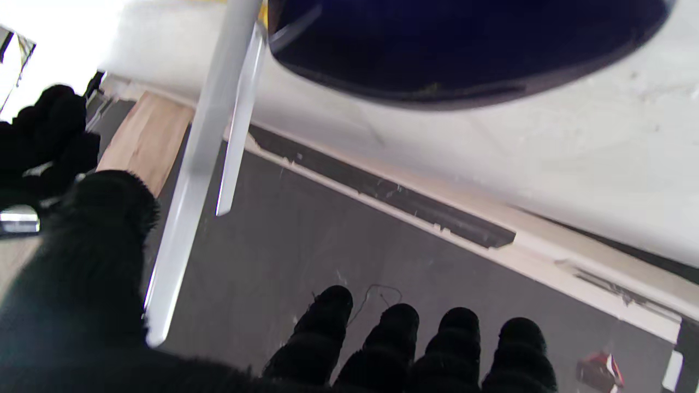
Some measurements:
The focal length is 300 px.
Question: Distance from camera to pixel column 405, row 255: does it exceed 920mm? Reply YES or NO.
Answer: NO

Question: Please estimate how far pixel column 97, row 63 lies from pixel column 614, row 248.
Answer: Approximately 1083mm.

Question: Give me the depth of pixel column 124, row 134.
Answer: Its depth is about 786mm.

Question: Where along the depth axis is pixel column 358, row 147, counting from the camera?
Answer: Approximately 491mm.

Question: What's the depth to pixel column 97, row 63?
Answer: It's 657mm away.

